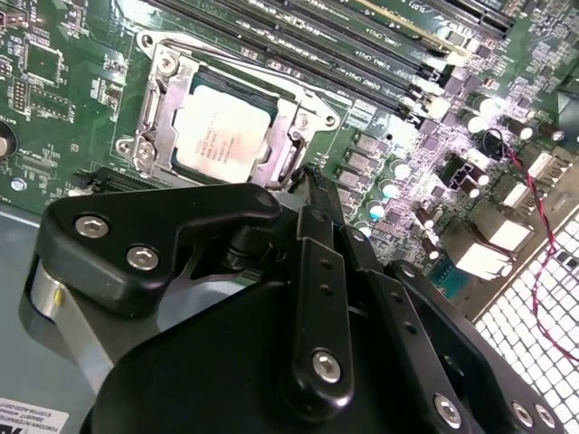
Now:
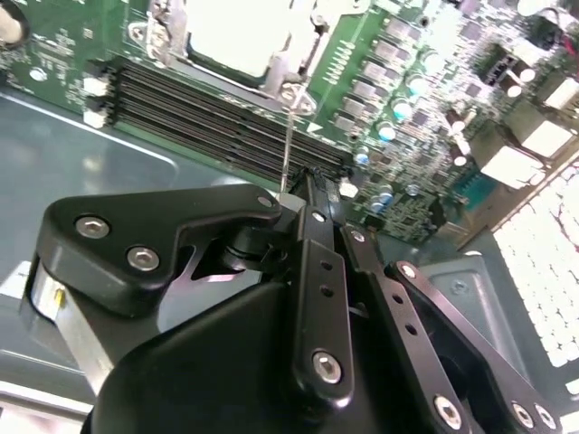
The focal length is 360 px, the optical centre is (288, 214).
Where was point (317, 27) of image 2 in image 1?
[294, 142]
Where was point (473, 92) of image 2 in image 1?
[438, 193]
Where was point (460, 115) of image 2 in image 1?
[429, 213]
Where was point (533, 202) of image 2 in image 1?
[507, 293]
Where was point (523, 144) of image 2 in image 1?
[490, 240]
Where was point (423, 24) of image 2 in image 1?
[389, 138]
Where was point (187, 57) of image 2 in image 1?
[172, 168]
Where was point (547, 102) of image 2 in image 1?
[504, 202]
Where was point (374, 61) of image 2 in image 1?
[347, 169]
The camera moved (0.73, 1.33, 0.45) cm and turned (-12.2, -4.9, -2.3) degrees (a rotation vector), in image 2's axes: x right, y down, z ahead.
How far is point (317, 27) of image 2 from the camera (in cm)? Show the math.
In image 1: (294, 142)
Lens distortion: small
Without the rotation = (294, 142) rotated by (12.2, 4.9, 2.3) degrees = (331, 58)
Disparity in y = 58 - 27 = 31 px
Pixels from centre = 58 - 214 = -156 px
Depth = (focal length * move down - pixels from centre * move ahead) / disparity = (360 * 1.33 - (-156) * 0.45) / 31 = (478.8 - (-70.2)) / 31 = 549 / 31 = 17.7 cm
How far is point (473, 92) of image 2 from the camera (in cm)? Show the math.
In image 1: (438, 193)
Lens distortion: small
Without the rotation = (438, 193) rotated by (12.2, 4.9, 2.3) degrees = (484, 119)
Disparity in y = 119 - 92 = 27 px
Pixels from centre = 119 - 214 = -95 px
Depth = (focal length * move down - pixels from centre * move ahead) / disparity = (360 * 1.33 - (-95) * 0.45) / 27 = (478.8 - (-42.75)) / 27 = 521.55 / 27 = 19.3 cm
